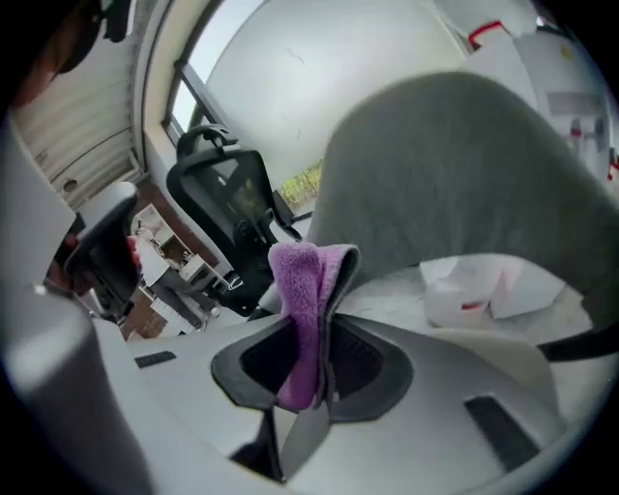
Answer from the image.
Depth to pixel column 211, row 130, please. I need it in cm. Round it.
Estimated at 39 centimetres.

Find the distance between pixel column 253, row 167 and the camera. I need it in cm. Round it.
It's about 65 centimetres away.

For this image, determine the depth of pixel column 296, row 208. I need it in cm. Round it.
I'd estimate 139 centimetres.

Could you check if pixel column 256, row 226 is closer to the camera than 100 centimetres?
yep

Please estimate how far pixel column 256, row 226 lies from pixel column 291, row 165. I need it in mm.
Around 662 millimetres, point to point.

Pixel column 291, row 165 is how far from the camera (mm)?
Somewhere near 1041 millimetres.

